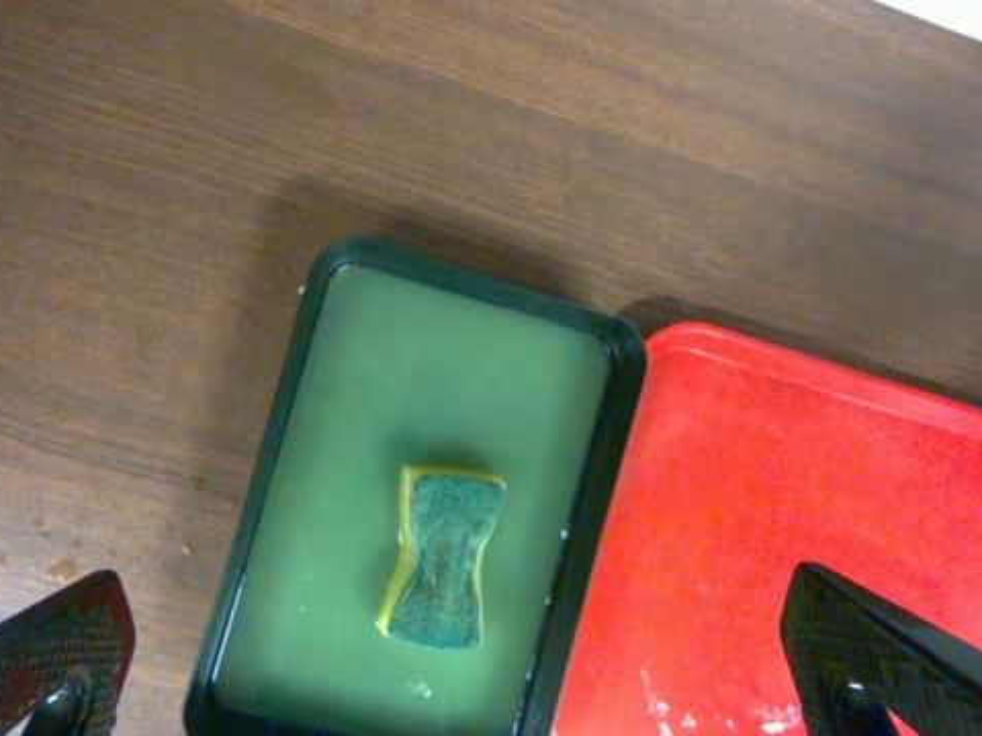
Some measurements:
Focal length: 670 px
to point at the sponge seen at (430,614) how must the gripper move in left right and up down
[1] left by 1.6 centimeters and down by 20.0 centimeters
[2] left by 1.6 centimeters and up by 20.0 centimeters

[1]

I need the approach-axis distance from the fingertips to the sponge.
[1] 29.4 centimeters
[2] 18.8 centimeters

[2]

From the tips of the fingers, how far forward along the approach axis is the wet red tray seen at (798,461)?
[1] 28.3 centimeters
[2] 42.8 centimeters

[1]

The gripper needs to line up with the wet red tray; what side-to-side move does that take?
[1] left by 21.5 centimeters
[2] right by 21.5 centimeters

[2]

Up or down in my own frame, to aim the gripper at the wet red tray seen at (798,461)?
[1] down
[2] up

[1]

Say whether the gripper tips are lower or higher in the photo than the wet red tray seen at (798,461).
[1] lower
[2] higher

[1]

